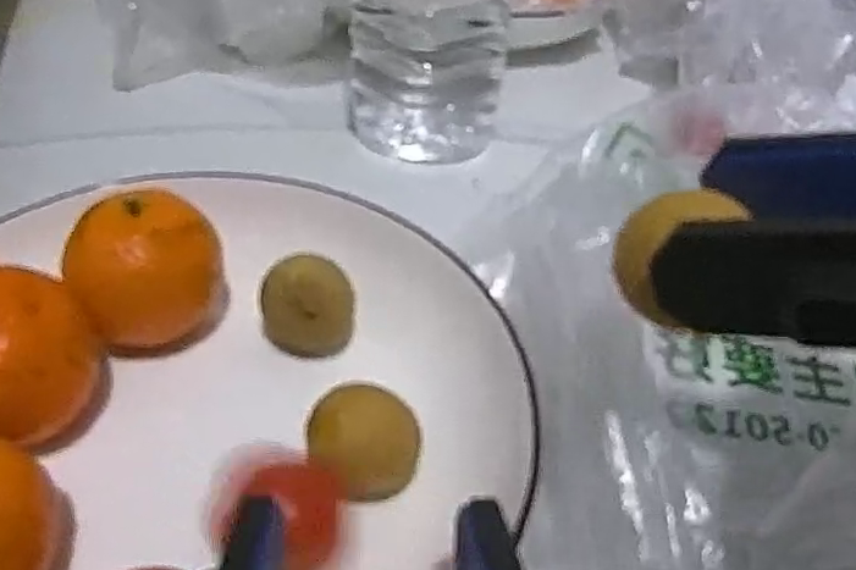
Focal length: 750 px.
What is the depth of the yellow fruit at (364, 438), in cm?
16.0
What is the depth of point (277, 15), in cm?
34.2
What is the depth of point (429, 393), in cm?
18.8
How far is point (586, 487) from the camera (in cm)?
17.9
